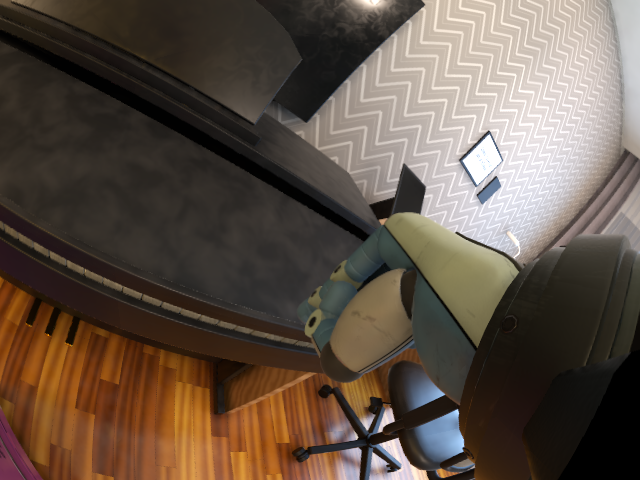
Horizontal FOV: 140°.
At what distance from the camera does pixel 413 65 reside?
22.64 inches

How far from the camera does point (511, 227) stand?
3.805ft

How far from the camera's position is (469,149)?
0.787m

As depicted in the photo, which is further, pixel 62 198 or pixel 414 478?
pixel 414 478

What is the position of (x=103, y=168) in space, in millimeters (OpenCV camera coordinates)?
(-228, -75, 202)

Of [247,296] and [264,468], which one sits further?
[264,468]

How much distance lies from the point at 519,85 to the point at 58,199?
1.189 meters

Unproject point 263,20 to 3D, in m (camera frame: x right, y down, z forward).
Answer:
(-0.095, -0.367, 0.323)

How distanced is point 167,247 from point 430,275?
0.243 m

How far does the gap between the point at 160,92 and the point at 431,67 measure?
0.681 meters

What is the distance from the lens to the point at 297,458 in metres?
0.758

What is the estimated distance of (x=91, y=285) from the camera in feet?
0.617

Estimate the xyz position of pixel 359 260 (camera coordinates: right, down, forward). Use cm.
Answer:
(1.9, 1.0, 12.5)

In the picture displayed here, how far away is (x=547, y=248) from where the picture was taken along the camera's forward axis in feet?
4.556

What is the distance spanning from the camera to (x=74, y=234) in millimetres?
160

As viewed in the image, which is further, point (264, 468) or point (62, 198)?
point (264, 468)

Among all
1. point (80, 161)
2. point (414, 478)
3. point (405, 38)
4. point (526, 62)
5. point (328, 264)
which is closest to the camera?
point (80, 161)

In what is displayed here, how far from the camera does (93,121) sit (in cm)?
20.5

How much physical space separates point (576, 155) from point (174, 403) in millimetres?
2166

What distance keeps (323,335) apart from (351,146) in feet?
2.281

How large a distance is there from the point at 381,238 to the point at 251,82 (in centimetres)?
38.1

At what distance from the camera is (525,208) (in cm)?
108.3

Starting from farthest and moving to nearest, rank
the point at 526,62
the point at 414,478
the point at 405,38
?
the point at 414,478, the point at 526,62, the point at 405,38
